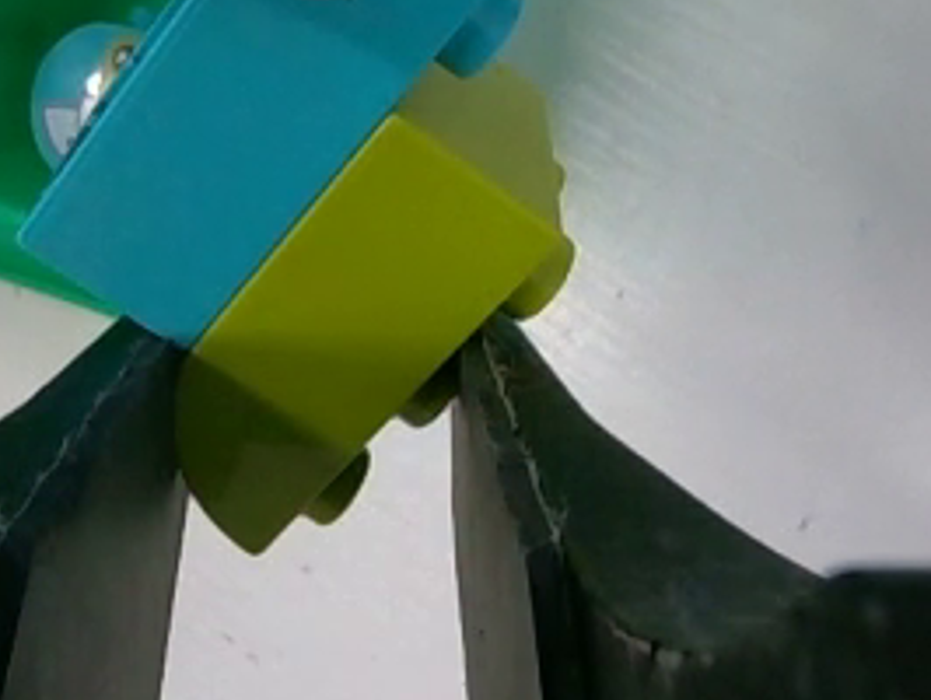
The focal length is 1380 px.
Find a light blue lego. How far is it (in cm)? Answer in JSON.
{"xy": [260, 82], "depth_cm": 11.6}
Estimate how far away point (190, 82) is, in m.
0.116
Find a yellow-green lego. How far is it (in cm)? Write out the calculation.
Position in the image: (432, 232)
Endpoints: (291, 233), (447, 368)
Size in the image = sqrt((447 - 291)**2 + (368 - 233)**2) = 206 px
Actual size ~ 1.9 cm
Depth = focal length * actual size / size in the image = 1380 * 1.9 / 206 = 12.7 cm
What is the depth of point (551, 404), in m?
0.112
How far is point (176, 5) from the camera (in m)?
0.116
